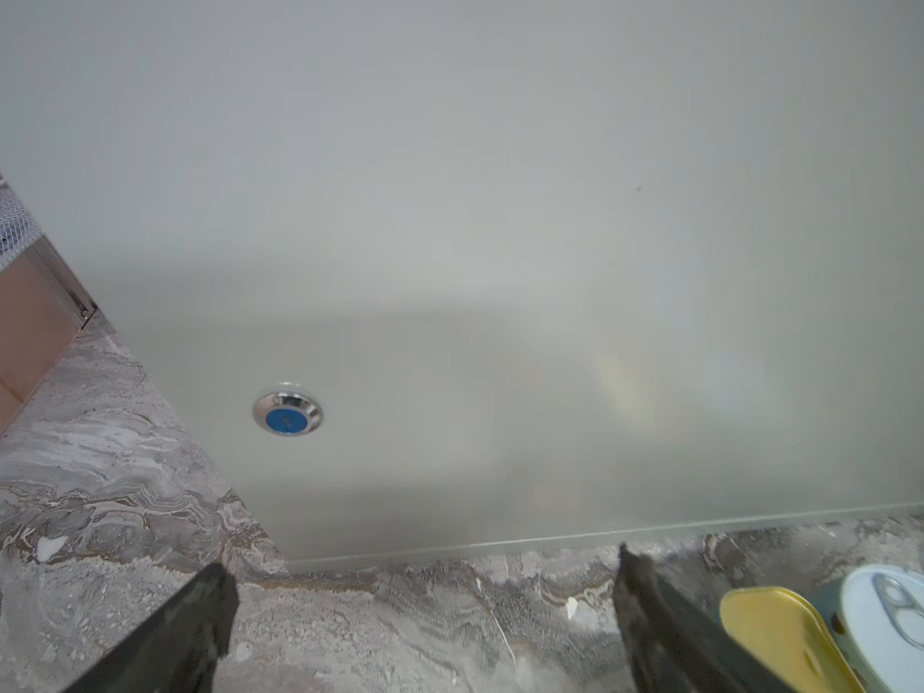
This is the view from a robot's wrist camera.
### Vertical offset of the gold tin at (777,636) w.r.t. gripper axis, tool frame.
Down 13.0 centimetres.

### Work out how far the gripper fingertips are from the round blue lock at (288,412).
Around 8.4 centimetres.

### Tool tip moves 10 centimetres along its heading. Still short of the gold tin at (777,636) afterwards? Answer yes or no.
No.

